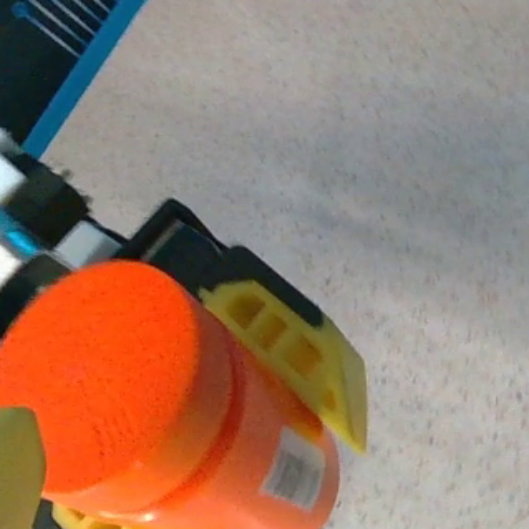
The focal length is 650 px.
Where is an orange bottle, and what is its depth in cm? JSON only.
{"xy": [176, 440], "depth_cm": 12.1}
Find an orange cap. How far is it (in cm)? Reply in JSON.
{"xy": [116, 359], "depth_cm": 12.8}
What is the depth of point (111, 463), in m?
0.116
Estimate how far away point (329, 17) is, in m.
0.604
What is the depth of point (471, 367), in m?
0.383
